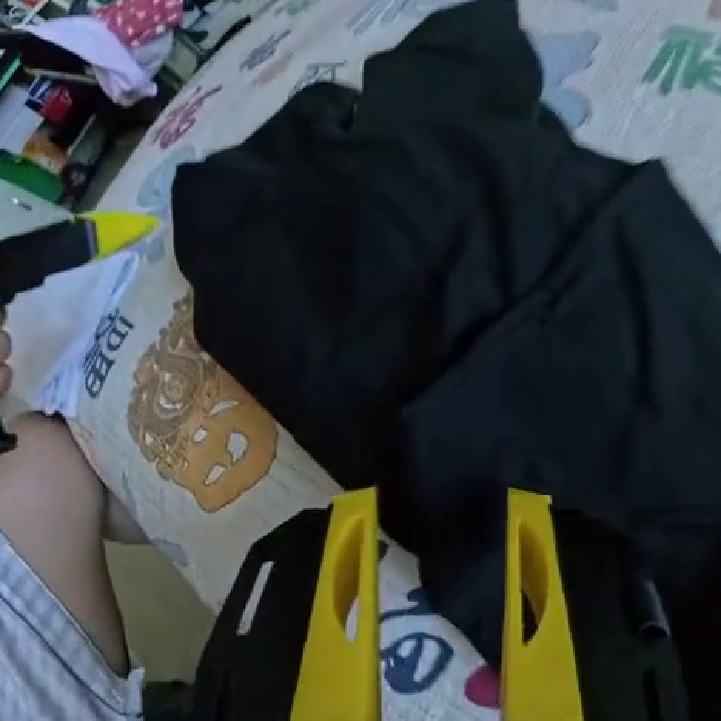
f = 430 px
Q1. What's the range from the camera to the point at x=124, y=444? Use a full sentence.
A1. From the lens, the point at x=124, y=444 is about 42.2 cm away.

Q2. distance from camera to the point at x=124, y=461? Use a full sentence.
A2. The point at x=124, y=461 lies at roughly 41.8 cm from the camera.

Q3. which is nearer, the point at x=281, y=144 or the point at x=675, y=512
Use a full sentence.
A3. Between the point at x=675, y=512 and the point at x=281, y=144, the nearer to the camera turns out to be the point at x=675, y=512.

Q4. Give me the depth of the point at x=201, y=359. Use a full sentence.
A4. In this image, the depth of the point at x=201, y=359 is roughly 39.3 cm.

